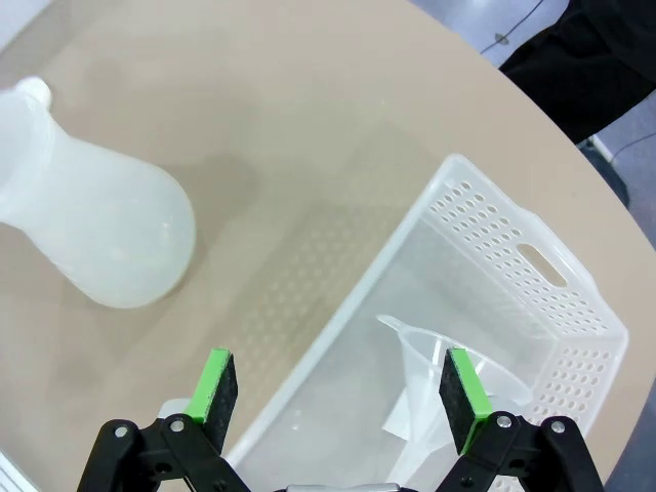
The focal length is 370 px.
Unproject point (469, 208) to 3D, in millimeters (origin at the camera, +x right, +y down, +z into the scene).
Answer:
(98, -31, 248)

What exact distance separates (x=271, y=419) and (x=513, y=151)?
304 millimetres

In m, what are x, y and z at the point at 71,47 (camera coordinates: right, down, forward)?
(-0.252, -0.199, 0.258)

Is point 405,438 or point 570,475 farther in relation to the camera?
point 405,438

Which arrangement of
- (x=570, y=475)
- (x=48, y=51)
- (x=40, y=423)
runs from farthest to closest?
(x=48, y=51)
(x=40, y=423)
(x=570, y=475)

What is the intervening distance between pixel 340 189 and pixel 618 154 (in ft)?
6.177

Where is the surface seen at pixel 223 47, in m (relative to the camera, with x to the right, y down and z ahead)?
(-0.092, -0.178, 0.281)

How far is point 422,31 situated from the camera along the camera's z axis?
1.039 ft

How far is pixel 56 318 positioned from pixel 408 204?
11.61 inches

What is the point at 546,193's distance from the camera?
0.314 m

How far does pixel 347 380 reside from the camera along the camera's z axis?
26.1cm

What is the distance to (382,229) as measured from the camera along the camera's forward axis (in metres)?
0.281

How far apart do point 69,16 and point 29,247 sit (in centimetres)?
24.5

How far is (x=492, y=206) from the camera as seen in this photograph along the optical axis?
23.0cm

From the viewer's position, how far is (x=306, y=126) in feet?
0.927

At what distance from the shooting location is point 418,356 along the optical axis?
0.890 ft

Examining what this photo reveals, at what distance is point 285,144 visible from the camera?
27.8 centimetres

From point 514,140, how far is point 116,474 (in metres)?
0.372

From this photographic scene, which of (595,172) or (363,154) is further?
(595,172)

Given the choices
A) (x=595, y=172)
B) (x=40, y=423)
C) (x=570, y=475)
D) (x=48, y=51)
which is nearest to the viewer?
(x=570, y=475)

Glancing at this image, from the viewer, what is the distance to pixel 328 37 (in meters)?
0.297

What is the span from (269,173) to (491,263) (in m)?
0.191

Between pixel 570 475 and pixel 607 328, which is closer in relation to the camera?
pixel 570 475
